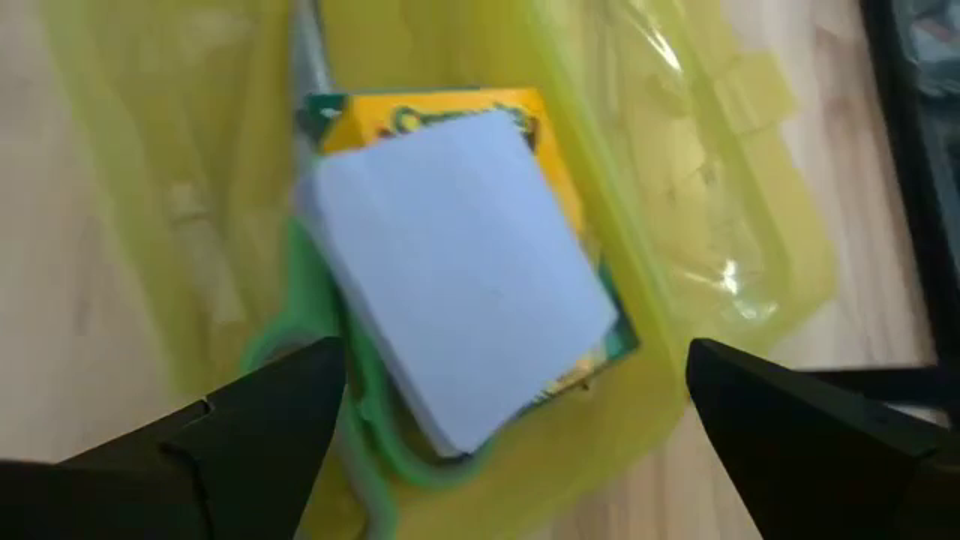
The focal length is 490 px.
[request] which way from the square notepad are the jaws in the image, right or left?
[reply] right
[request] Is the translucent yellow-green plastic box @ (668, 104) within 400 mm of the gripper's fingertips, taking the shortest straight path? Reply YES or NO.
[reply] YES
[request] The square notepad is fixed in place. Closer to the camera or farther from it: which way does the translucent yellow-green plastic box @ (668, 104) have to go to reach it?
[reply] closer
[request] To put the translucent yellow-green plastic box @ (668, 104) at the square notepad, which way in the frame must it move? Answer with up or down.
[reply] down
